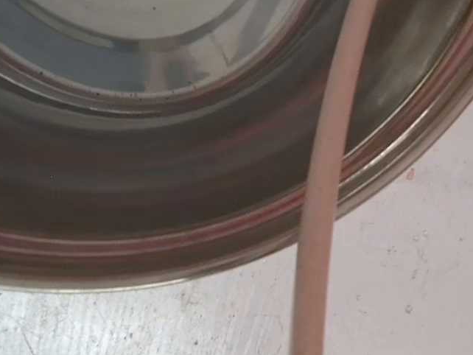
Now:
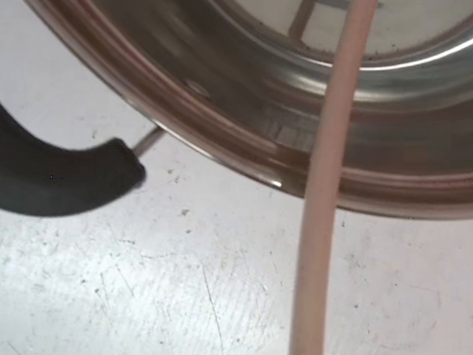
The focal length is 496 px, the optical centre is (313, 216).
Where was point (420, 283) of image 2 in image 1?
[258, 311]
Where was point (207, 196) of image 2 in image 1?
hidden
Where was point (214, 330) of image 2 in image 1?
out of view
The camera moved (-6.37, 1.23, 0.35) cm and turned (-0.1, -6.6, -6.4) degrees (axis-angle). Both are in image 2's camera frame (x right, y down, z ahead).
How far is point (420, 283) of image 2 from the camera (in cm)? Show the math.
In image 1: (258, 311)
Lens distortion: small, but non-square pixels can throw off triangulation
Depth by eye ≈ 27.6 cm
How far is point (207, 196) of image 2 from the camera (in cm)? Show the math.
In image 1: hidden, so can't triangulate
Depth by eye ≈ 25.0 cm
